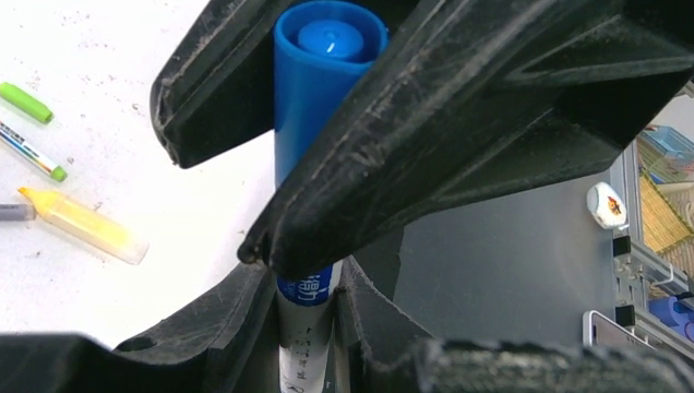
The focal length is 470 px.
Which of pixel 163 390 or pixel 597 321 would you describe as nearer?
pixel 163 390

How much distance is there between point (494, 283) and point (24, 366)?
1.983 feet

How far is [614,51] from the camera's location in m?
0.076

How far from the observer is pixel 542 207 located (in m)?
0.704

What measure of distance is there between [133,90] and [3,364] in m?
0.446

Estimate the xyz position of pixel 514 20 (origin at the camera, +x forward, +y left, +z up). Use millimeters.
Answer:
(52, -18, 19)

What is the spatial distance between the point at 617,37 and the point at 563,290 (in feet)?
2.148

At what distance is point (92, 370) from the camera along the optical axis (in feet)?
0.106

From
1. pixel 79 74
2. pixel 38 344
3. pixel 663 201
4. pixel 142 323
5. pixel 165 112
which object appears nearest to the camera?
pixel 38 344

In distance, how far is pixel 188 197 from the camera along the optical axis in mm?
420

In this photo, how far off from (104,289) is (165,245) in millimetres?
60

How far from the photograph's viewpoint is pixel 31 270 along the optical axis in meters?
0.334

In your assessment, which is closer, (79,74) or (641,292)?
(79,74)

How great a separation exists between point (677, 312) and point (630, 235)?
0.461 feet

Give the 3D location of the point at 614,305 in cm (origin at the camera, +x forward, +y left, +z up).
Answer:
(71.6, -39.7, -16.1)

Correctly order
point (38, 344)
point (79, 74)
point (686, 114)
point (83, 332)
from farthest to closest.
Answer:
1. point (686, 114)
2. point (79, 74)
3. point (83, 332)
4. point (38, 344)

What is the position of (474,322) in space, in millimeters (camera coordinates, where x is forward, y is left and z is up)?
(551, -146, -146)

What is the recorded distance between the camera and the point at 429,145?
0.184 feet

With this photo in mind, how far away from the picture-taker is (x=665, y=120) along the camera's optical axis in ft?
9.105

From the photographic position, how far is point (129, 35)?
44.5cm

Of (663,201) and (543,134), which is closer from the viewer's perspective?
(543,134)

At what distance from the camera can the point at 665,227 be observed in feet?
4.166
